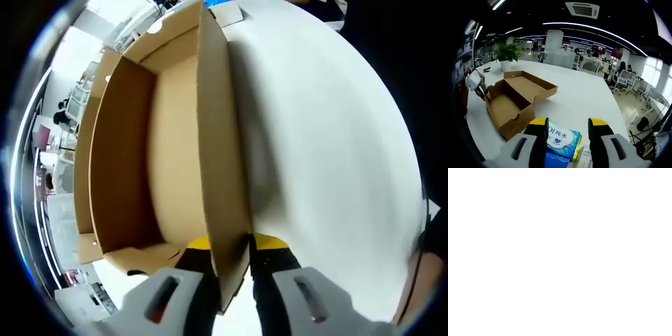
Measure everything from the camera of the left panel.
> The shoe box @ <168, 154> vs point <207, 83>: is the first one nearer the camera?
no
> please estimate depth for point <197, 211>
6.2 inches
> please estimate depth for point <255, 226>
5.4 inches
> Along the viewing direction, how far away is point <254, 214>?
5.4 inches
